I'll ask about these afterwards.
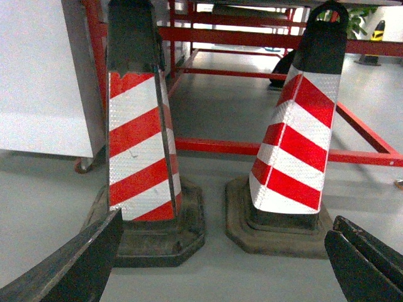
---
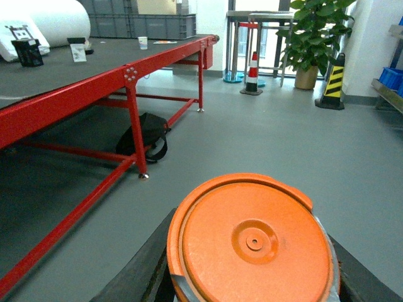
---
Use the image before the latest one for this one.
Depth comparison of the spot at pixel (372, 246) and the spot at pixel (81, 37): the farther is the spot at pixel (81, 37).
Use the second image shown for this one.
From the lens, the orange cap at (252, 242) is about 6.5 centimeters away.
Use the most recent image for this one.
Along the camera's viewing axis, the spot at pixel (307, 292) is 6.2 centimeters out.
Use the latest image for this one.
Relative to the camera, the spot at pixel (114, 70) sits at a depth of 131.7 centimeters.
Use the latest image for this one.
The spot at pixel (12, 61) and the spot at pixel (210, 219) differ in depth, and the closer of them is the spot at pixel (210, 219).
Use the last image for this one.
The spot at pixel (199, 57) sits 271.7 centimeters from the camera.
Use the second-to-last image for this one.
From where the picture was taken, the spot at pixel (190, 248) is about 71.2 centimeters away.
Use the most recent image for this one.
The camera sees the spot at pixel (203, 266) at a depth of 6.2 centimeters.
